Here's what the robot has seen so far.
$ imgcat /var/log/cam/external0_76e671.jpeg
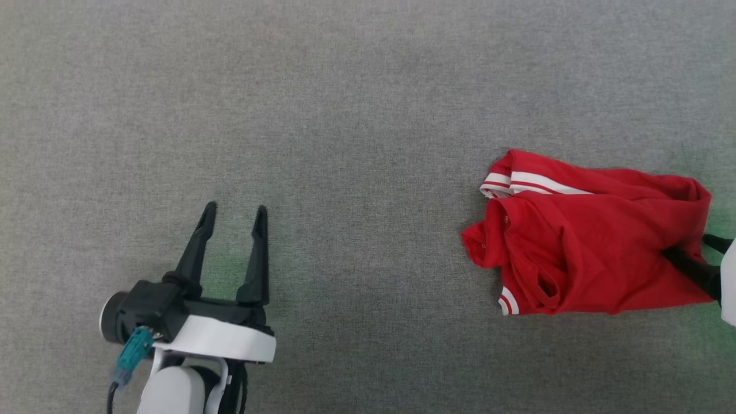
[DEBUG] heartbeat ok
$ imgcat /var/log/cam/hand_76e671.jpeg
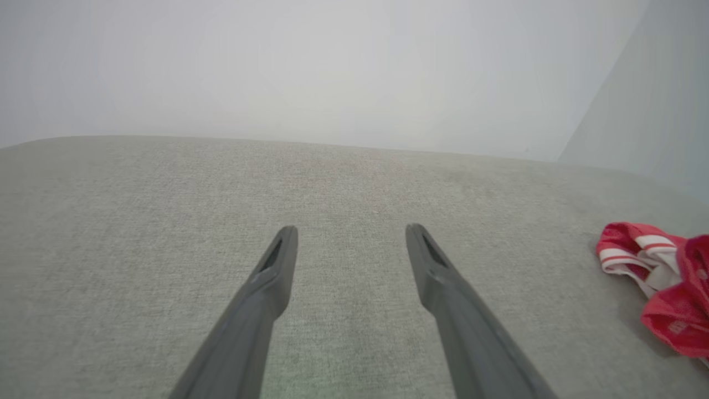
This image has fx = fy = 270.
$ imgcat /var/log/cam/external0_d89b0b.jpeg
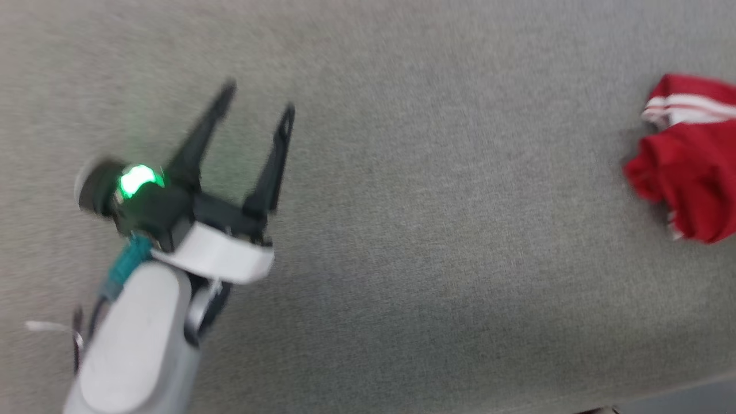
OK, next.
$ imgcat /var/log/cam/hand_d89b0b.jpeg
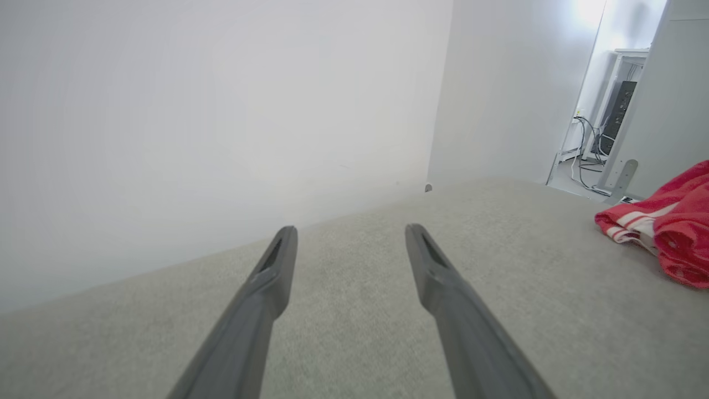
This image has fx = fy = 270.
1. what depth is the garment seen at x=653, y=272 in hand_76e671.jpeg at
202 millimeters
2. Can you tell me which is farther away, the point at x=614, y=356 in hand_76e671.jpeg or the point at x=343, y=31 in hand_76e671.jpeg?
the point at x=343, y=31 in hand_76e671.jpeg
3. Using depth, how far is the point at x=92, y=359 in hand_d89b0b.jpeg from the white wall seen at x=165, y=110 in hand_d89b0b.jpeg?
286 millimeters
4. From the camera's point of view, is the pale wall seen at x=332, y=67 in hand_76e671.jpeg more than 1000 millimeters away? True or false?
false
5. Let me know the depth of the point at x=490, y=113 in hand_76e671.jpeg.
589 millimeters
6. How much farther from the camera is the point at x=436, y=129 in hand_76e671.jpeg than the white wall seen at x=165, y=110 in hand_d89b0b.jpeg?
236 millimeters
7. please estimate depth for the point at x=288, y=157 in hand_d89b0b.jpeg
474 millimeters
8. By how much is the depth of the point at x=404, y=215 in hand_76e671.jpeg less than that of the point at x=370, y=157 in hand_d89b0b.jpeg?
337 millimeters
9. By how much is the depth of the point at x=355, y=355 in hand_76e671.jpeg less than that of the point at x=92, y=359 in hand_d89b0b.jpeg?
33 millimeters
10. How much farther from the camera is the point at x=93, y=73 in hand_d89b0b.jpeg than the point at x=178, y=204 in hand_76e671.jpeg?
64 millimeters
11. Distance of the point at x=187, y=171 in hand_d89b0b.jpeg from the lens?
392 millimeters
